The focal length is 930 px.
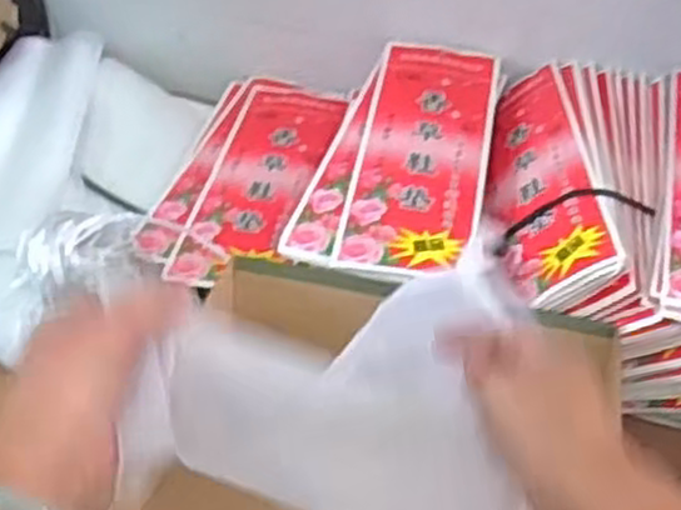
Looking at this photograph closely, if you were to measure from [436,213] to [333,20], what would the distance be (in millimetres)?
305

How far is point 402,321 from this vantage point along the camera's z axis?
75.5 centimetres

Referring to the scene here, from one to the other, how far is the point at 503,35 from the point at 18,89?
0.53 metres

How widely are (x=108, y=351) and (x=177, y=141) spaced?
2.073 ft

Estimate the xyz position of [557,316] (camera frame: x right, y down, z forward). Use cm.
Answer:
(17.8, 5.1, 75.2)

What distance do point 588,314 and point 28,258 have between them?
1.626 feet

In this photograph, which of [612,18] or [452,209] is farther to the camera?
[612,18]

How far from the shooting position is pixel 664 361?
0.76 meters

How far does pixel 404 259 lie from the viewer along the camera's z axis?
790 millimetres

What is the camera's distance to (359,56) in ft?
3.34

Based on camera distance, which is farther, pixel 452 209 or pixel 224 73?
pixel 224 73

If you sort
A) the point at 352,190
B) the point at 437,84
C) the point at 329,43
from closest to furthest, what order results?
the point at 352,190
the point at 437,84
the point at 329,43

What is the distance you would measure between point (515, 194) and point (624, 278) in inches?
6.11

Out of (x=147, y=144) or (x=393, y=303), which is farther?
(x=147, y=144)

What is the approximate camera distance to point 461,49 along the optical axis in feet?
3.19

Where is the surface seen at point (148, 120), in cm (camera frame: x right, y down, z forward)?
(-21.2, -14.9, 104.6)

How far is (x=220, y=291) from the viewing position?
0.80 meters

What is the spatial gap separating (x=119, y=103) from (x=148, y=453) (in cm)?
67.2

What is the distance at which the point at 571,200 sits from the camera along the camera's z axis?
2.601 ft

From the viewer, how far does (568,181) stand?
810mm

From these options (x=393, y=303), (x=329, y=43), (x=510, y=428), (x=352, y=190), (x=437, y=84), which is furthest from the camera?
(x=329, y=43)

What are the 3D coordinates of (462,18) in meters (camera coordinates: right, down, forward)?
(0.128, -0.248, 0.960)

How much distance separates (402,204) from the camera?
0.82 metres
